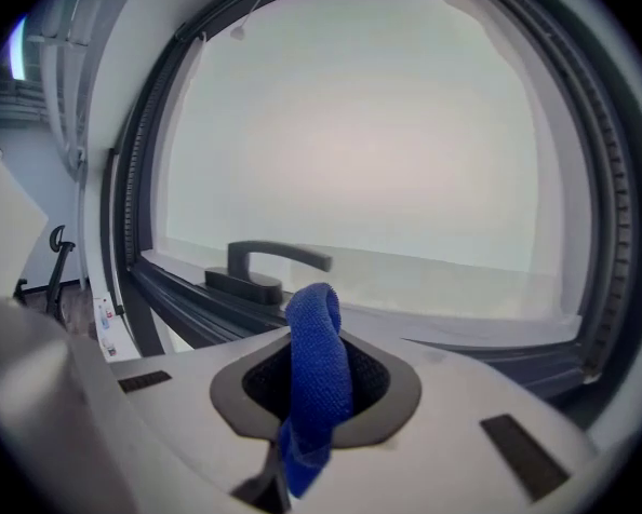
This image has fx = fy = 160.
Find the distance between pixel column 286, row 293 and the camera. Use mm.
Answer:
~187 mm
Find the distance between the handle at column 239, row 262 and the camera. Use mm.
Answer:
~173 mm
Find the distance between pixel column 240, row 162 and the camera. Use mm.
Answer:
~191 mm
